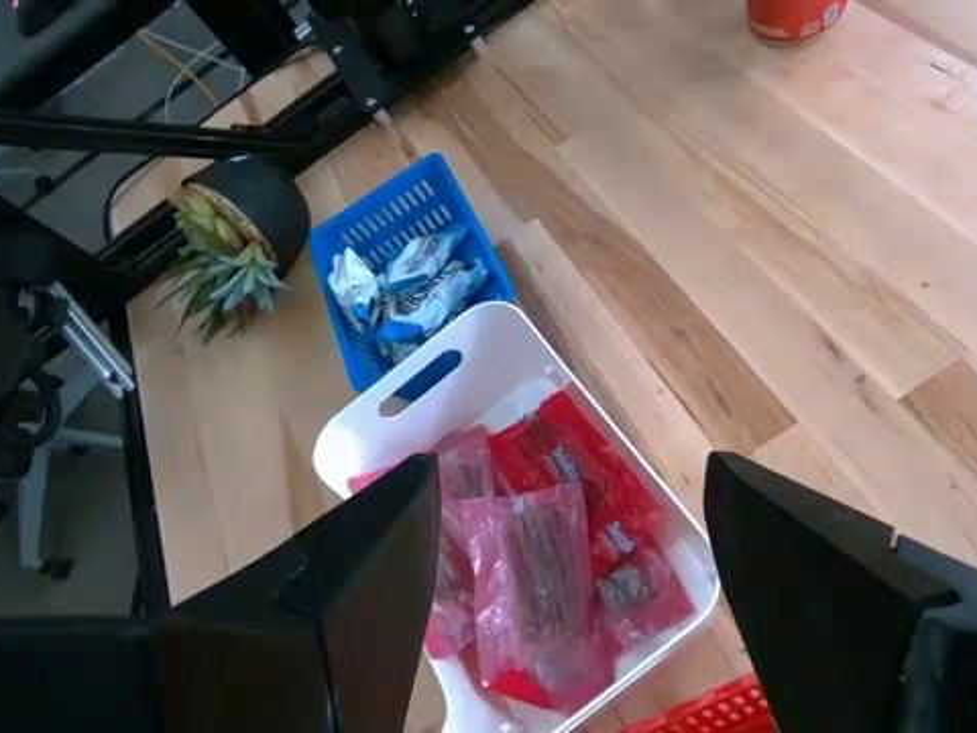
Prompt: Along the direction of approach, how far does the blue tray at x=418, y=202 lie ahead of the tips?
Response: 39.9 cm.

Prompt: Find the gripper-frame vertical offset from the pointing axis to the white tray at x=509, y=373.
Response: Down 8.7 cm.

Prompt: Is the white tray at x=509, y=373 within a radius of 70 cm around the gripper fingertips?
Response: Yep.

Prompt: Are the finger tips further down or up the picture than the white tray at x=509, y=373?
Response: Down.

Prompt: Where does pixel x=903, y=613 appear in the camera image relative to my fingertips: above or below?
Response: Below.

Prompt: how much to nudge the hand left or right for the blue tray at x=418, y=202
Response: Left 8.6 cm.

